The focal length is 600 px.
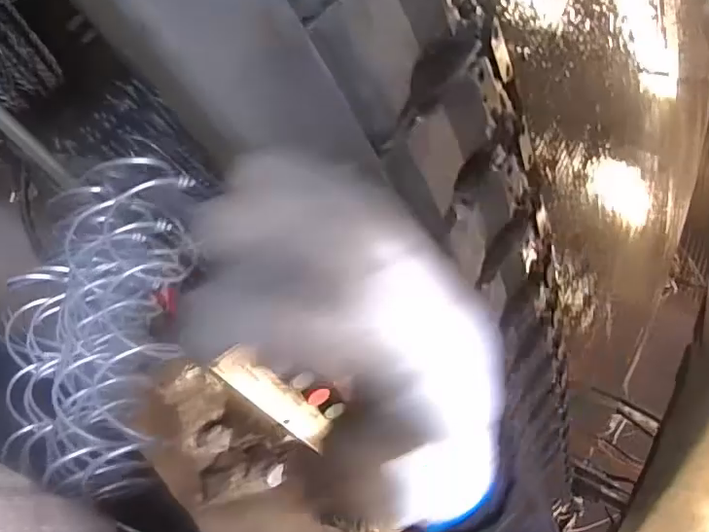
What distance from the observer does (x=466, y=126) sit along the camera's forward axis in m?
0.32

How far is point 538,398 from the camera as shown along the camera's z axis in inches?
25.37

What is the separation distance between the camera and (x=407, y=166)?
0.970 feet

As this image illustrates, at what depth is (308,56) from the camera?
22.3 cm

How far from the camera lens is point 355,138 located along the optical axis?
0.846 ft

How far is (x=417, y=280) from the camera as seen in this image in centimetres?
20.2
